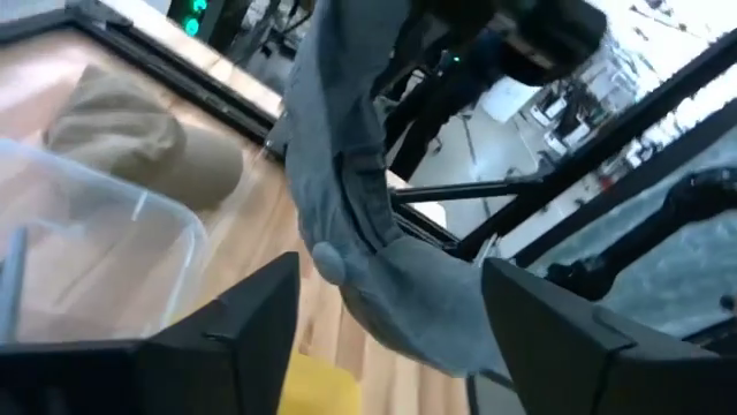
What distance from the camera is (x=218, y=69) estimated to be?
672mm

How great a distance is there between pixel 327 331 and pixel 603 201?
2706mm

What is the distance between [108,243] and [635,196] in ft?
9.335

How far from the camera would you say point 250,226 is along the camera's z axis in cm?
50.1

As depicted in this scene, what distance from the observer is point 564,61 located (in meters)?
0.213

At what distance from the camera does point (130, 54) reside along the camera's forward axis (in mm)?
549

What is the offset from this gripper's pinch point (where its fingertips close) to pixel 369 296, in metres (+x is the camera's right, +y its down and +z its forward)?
(-0.011, 0.016, 0.044)

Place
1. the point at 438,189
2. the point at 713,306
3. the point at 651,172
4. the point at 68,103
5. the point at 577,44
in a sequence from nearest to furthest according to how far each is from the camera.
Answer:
the point at 577,44 < the point at 68,103 < the point at 438,189 < the point at 713,306 < the point at 651,172

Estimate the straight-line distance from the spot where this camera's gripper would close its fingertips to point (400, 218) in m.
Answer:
0.623

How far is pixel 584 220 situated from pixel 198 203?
9.420ft

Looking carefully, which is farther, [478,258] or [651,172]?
[651,172]

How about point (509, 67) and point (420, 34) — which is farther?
point (509, 67)

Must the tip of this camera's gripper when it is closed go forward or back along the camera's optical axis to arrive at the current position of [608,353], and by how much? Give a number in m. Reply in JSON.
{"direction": "back", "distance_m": 0.049}

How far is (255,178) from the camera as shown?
56.7 centimetres

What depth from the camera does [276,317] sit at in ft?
0.274

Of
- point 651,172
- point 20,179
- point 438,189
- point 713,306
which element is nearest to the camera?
point 20,179

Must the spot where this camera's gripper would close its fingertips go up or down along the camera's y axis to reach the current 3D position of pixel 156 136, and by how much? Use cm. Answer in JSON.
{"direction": "up", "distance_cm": 10.4}

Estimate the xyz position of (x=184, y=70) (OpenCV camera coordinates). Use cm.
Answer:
(-30.3, -22.7, 60.1)

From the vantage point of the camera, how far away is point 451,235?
77.9 centimetres

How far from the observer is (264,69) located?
2267mm

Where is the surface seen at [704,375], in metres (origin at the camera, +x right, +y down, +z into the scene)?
(0.042, 0.020, 0.046)

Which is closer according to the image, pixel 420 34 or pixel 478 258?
pixel 420 34

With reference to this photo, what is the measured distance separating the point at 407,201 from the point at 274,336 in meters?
0.608

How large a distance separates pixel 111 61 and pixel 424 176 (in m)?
2.546

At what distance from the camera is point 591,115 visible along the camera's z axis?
13.893ft

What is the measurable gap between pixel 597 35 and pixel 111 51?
0.628 metres

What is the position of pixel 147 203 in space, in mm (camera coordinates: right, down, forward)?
(-161, -6, 267)
